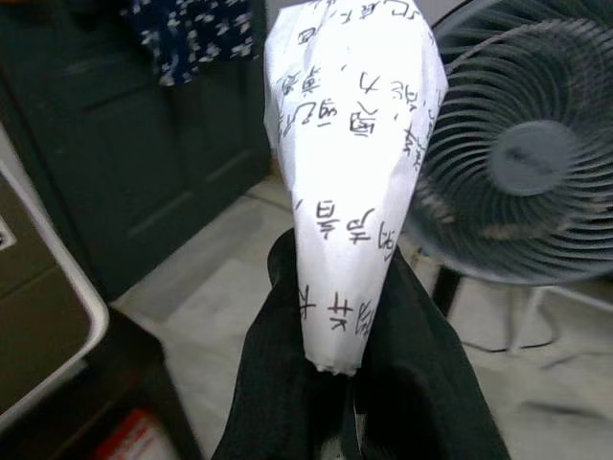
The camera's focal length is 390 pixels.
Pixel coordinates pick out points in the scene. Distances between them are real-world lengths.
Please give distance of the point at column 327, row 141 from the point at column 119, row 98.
94.6 cm.
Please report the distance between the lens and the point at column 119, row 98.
86.4 cm.
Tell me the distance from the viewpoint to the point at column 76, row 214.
86.0 cm.
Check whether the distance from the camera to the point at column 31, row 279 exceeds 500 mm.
No.
